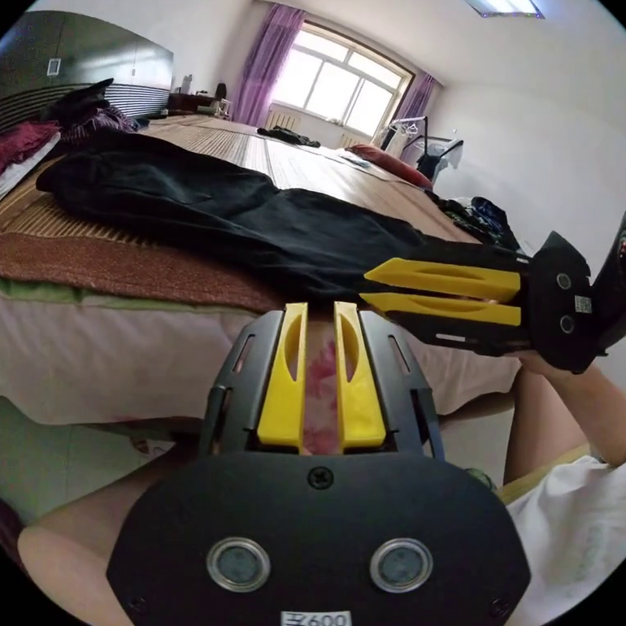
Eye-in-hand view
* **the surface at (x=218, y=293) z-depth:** 11.4 inches
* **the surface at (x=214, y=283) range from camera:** 11.7 inches
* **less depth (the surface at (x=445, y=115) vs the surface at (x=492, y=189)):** the surface at (x=492, y=189)
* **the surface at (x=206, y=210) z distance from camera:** 16.4 inches
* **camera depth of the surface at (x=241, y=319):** 11.6 inches
